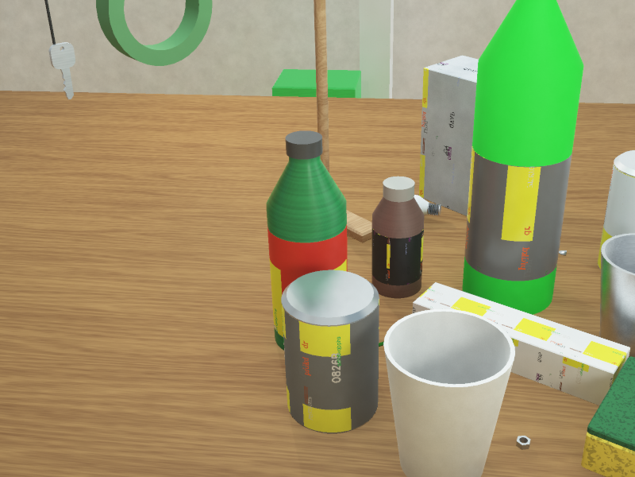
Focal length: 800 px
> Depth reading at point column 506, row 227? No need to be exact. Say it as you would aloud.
seven hundred twenty millimetres
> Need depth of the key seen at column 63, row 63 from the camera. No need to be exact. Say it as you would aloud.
six hundred seventy-five millimetres
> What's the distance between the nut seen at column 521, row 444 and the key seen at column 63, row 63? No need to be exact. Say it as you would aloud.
four hundred eighty-one millimetres
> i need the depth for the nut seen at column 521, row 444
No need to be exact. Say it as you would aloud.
six hundred six millimetres
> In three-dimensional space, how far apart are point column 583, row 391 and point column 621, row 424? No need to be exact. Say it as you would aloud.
eighty millimetres
